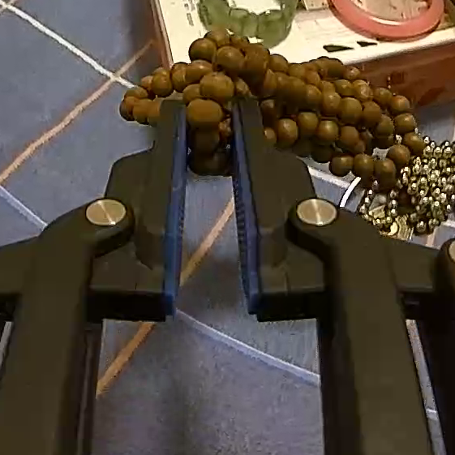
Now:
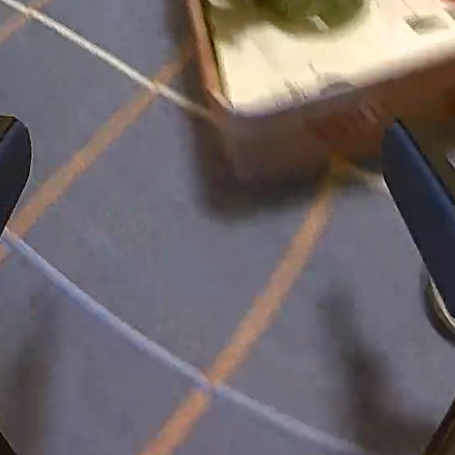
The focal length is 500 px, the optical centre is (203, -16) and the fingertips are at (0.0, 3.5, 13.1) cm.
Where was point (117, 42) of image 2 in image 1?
[82, 38]
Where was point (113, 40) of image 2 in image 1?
[79, 37]
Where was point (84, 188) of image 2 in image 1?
[56, 150]
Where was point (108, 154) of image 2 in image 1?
[77, 127]
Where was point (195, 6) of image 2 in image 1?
[154, 15]
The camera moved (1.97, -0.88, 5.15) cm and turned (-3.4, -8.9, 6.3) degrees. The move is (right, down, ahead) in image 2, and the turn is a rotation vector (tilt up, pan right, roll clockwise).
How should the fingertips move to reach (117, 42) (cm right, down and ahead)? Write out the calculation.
Same point in image 1: (82, 38)
Lens distortion: small
Without the rotation = (82, 38) rotated by (3.4, 8.9, -6.3) degrees = (167, 16)
Parallax in x = 167 - 117 = 50 px
Pixels from centre = 167 - 203 = -36 px
Depth = (focal length * move right - pixels from centre * move ahead) / parallax = (500 * 1.97 - (-36) * 5.15) / 50 = (985 - (-185.4)) / 50 = 1170.4 / 50 = 23.4 cm
Right of the camera = (x - centre x) * depth / focal length = (117 - 203) * 23.4 / 500 = -4.0 cm
Down from the camera = (y - centre y) * depth / focal length = (42 - (-16)) * 23.4 / 500 = 2.7 cm
From the fingertips = (right, down, depth) - fingertips = (-4.0, 2.7, 23.4) - (0.0, 3.5, 13.1) = (-4.0, -0.8, 10.3) cm
Would closing now pinch that exact spot? no
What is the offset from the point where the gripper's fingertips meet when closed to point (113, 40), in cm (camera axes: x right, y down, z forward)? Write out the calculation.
Same point in image 1: (79, 37)
Lens distortion: small
Without the rotation = (79, 37) rotated by (3.4, 8.9, -6.3) degrees = (164, 15)
Parallax in x = 164 - 113 = 51 px
Pixels from centre = 164 - 203 = -39 px
Depth = (focal length * move right - pixels from centre * move ahead) / parallax = (500 * 1.97 - (-39) * 5.15) / 51 = (985 - (-200.85)) / 51 = 1185.85 / 51 = 23.3 cm
Right of the camera = (x - centre x) * depth / focal length = (113 - 203) * 23.3 / 500 = -4.2 cm
Down from the camera = (y - centre y) * depth / focal length = (40 - (-16)) * 23.3 / 500 = 2.6 cm
From the fingertips = (right, down, depth) - fingertips = (-4.2, 2.6, 23.3) - (0.0, 3.5, 13.1) = (-4.2, -0.9, 10.2) cm
Would closing now pinch that exact spot? no
